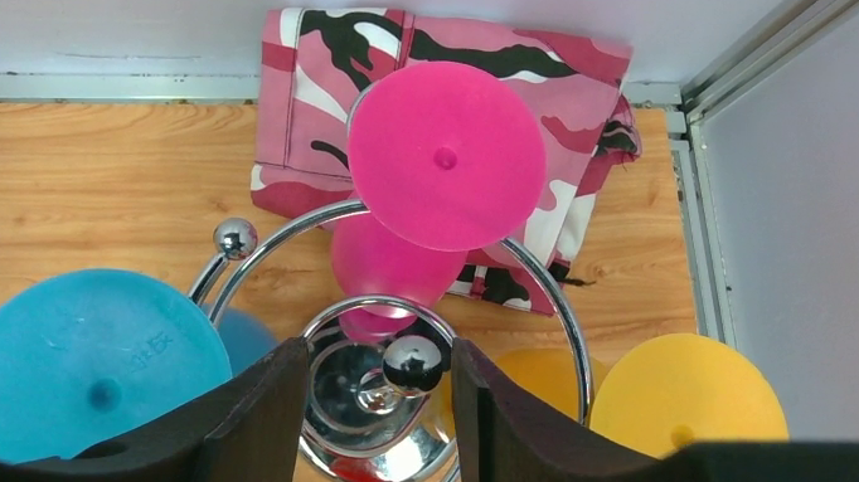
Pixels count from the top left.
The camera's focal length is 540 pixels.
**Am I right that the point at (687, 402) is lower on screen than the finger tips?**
yes

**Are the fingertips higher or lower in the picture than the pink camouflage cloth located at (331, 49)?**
lower

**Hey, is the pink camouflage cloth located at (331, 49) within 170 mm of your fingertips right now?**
no

